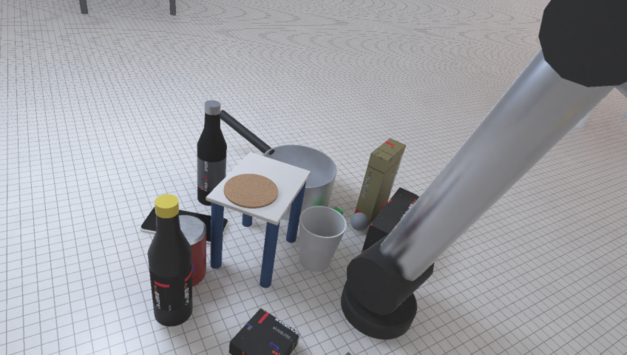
The coaster at (x=251, y=191) and the ball at (x=359, y=221) are 29.2 cm apart.
The direct distance between the spot at pixel (x=32, y=186) and the spot at pixel (x=49, y=38) works out to 93.4 cm.
Looking through the camera, the ball at (x=359, y=221) is about 88.2 cm away.
Compared with the coaster at (x=251, y=191), the box at (x=379, y=178) is farther from the lens by 17.4 cm.
By my estimate, the spot at pixel (x=49, y=38) is 152.1 cm from the camera.
In camera coordinates, the spot at pixel (x=32, y=124) has a depth of 104.7 cm.
